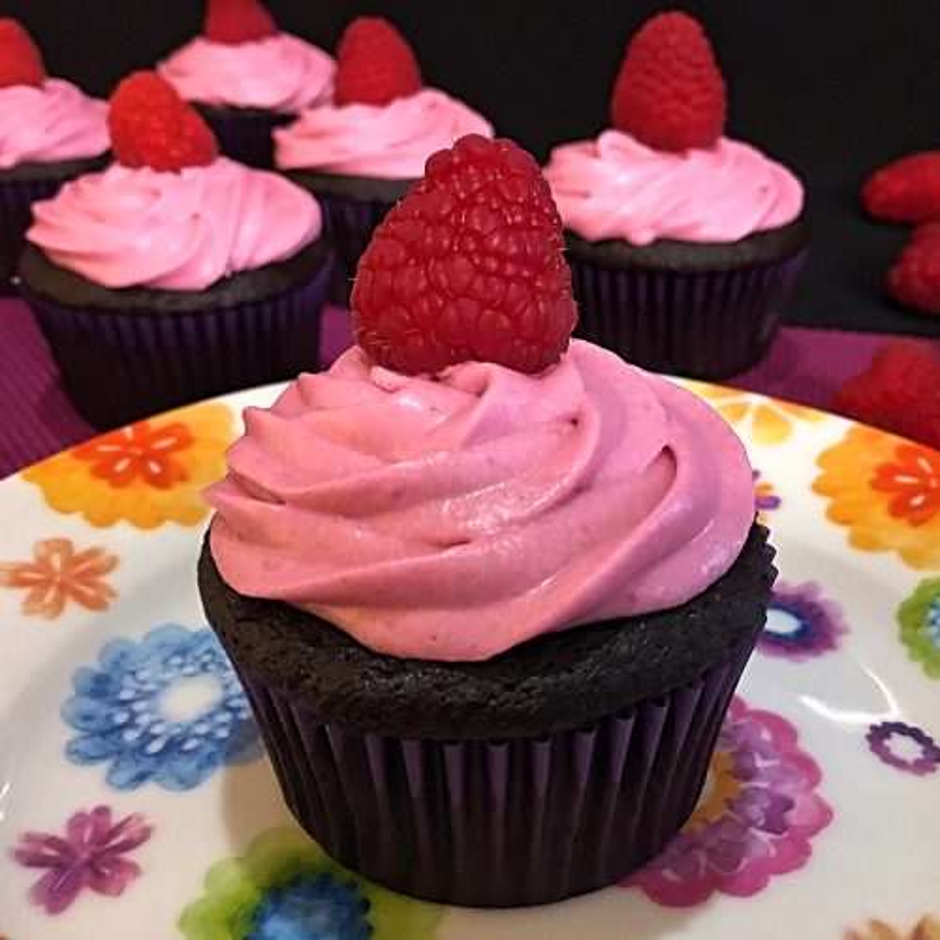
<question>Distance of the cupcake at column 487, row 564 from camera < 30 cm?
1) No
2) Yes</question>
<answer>2)</answer>
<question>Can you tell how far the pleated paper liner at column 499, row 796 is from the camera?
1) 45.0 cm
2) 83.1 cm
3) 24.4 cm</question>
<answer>3)</answer>
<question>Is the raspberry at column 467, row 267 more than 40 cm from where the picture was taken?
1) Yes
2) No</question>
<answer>2)</answer>
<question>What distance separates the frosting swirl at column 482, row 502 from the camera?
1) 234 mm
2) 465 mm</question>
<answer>1)</answer>
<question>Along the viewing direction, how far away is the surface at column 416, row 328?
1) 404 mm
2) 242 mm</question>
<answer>2)</answer>
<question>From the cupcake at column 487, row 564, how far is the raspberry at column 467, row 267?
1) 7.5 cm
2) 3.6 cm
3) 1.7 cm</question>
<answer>2)</answer>
